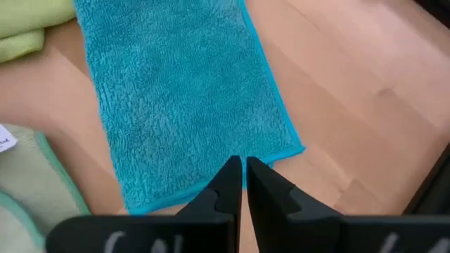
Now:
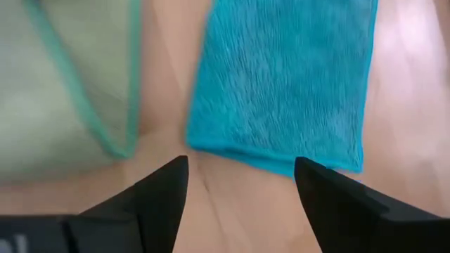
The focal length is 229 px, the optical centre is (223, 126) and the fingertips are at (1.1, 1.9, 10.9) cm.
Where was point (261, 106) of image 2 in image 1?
[177, 152]
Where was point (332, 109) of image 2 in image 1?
[244, 113]
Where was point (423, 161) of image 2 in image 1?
[380, 91]
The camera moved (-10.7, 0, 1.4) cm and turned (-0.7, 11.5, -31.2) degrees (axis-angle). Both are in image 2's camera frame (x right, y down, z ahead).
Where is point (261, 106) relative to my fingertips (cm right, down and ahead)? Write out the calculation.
In image 1: (177, 152)
Lens distortion: small
With the camera's turn undone = (177, 152) rotated by (0.7, -11.5, 31.2) degrees = (122, 109)
Disparity in x = 122 − 261 = -139 px
Pixels from centre = 122 − 223 = -101 px
Depth = (focal length × move right − pixels from centre × move ahead) / disparity = (229 × (-10.7) − (-101) × 1.4) / (-139) = (-2450.3 − (-141.4)) / (-139) = -2308.9 / (-139) = 16.6 cm
Right of the camera = (x − centre x) × depth / focal length = (261 − 223) × 16.6 / 229 = 2.8 cm
Down from the camera = (y − centre y) × depth / focal length = (106 − 126) × 16.6 / 229 = -1.4 cm
Offset = (right, down, depth) − fingertips = (2.8, -1.4, 16.6) − (1.1, 1.9, 10.9) = (1.7, -3.3, 5.7) cm
Between the fingers? no
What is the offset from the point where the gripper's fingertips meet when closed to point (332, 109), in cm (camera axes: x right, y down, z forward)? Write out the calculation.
In image 1: (244, 113)
Lens distortion: small
With the camera's turn undone = (244, 113) rotated by (0.7, -11.5, 31.2) degrees = (205, 111)
Disparity in x = 205 − 332 = -127 px
Pixels from centre = 205 − 223 = -18 px
Depth = (focal length × move right − pixels from centre × move ahead) / disparity = (229 × (-10.7) − (-18) × 1.4) / (-127) = (-2450.3 − (-25.2)) / (-127) = -2425.1 / (-127) = 19.1 cm
Right of the camera = (x − centre x) × depth / focal length = (332 − 223) × 19.1 / 229 = 9.1 cm
Down from the camera = (y − centre y) × depth / focal length = (109 − 126) × 19.1 / 229 = -1.4 cm
Offset = (right, down, depth) − fingertips = (9.1, -1.4, 19.1) − (1.1, 1.9, 10.9) = (8.0, -3.3, 8.2) cm
Between the fingers? no
